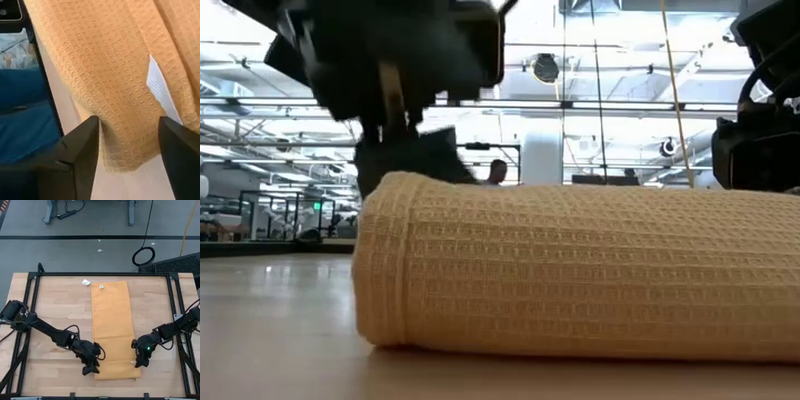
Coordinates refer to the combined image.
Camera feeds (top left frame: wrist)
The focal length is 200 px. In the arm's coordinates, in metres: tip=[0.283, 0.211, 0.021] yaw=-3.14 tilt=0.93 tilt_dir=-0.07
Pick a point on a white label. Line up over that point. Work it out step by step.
White label: pixel (162, 90)
Going straight down, the gripper lands at: (130, 123)
Gap right in the picture ≈ 0.010 m
Gap up in the picture ≈ 0.019 m
Picture right, in the arm's axes = (cos(yaw), sin(yaw)) = (cos(-3.14), sin(-3.14)) = (-1.000, -0.002)
Picture up, in the arm's axes = (-sin(yaw), cos(yaw)) = (0.002, -1.000)
Move = gap right × picture right + gap up × picture up = 0.010 × (-1.000, -0.002) + 0.019 × (0.002, -1.000) = (-0.010, -0.019) m
Goal = tip + move = (0.283, 0.211) + (-0.010, -0.019) = (0.273, 0.192) m
Distance to move = √((-0.010)² + (-0.019)²) = 0.021 m
Lined up already (within 0.02 m)? 0.021 ≥ 0.02, so no
